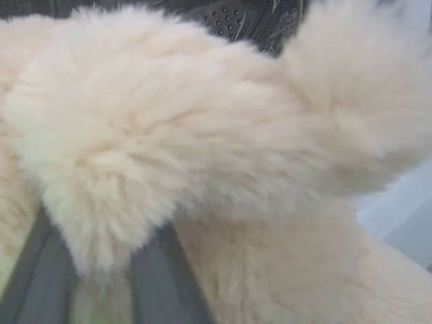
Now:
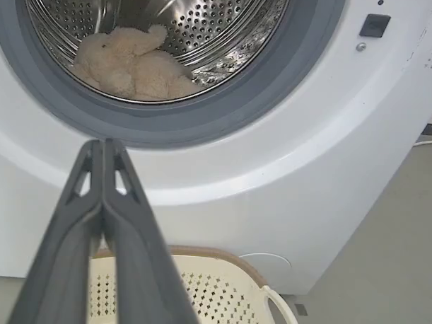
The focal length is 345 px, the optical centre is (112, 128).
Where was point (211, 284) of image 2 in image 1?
out of view
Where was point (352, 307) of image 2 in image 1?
out of view
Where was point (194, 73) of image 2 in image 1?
hidden
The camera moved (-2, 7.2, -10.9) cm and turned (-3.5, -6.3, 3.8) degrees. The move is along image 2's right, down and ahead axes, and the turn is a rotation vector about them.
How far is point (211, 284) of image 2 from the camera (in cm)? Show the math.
In image 1: out of view, so can't triangulate
Estimated depth ≈ 52.0 cm
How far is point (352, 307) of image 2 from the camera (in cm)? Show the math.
In image 1: out of view, so can't triangulate
Estimated depth ≈ 58.8 cm
